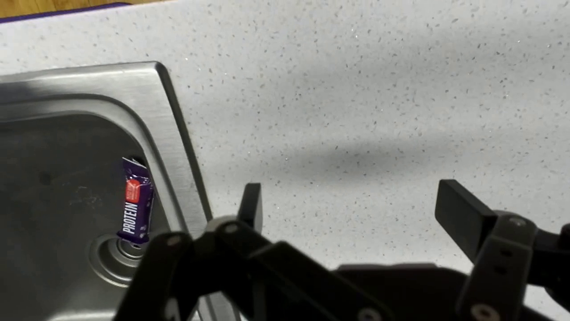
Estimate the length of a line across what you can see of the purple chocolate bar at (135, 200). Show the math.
True span ≈ 3.7 cm
Opposite edges: (125, 200), (152, 202)
Apparent span = √((152 - 125)² + (202 - 200)²) = 27 px
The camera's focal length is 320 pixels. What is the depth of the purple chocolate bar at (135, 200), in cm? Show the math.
Distance from the camera = focal length · true span / apparent span = 320 · 3.7 / 27 = 43.9 cm
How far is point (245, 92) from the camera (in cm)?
27.7
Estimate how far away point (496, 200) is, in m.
0.313
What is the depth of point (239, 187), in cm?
31.8
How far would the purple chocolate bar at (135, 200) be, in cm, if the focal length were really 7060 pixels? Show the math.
Distance from the camera = focal length · true span / apparent span = 7060 · 3.7 / 27 = 967.5 cm
